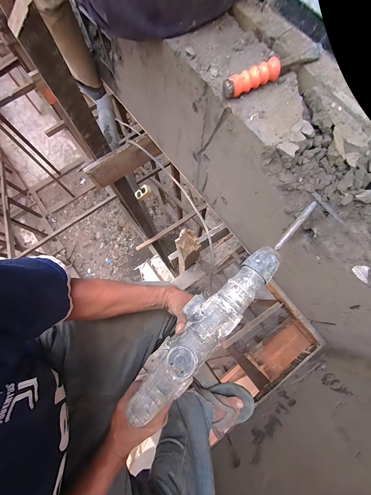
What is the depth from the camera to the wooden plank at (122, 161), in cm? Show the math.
Edge pixels: (90, 180), (153, 143)
Actual size across the line of sight ≈ 31.4 cm
Apparent size = √((153 − 90)² + (180 − 143)²) = 73 px
Focal length ≈ 200 px
Distance from the camera = focal length × actual size / apparent size = 200 × 31.4 / 73 = 86.0 cm
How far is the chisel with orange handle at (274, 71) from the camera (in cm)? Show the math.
Edge pixels: (222, 92), (321, 46)
Actual size across the line of sight ≈ 19.9 cm
Apparent size = √((321 − 222)² + (92 − 46)²) = 109 px
Distance from the camera = focal length × actual size / apparent size = 200 × 19.9 / 109 = 36.5 cm
